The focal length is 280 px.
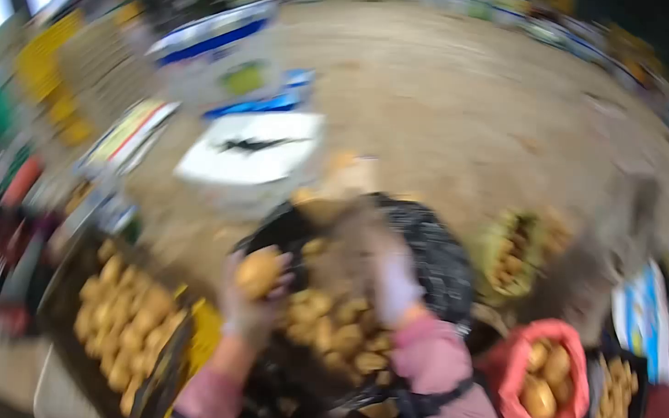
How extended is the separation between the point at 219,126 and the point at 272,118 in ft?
0.738

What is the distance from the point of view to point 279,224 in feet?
3.442

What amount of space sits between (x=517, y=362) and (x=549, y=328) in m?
0.126

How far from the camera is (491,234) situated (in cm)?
80.5

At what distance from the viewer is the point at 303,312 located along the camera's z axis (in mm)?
839

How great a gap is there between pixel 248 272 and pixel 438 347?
0.273 m

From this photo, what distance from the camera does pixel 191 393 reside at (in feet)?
0.914

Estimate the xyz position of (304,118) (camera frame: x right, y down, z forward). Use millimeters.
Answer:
(-106, -331, 995)

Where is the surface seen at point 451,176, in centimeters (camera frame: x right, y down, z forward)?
(56.9, -16.6, 129.1)

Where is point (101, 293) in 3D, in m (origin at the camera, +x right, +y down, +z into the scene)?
(-0.778, 0.258, 0.668)

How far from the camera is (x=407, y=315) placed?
0.325 m

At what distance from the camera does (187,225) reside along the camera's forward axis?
4.001 feet

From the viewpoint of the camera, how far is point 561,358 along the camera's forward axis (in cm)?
43.7

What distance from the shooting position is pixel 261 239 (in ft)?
3.432

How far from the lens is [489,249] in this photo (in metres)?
0.793

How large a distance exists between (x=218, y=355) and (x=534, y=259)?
0.902 m

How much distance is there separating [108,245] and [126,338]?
0.319 metres
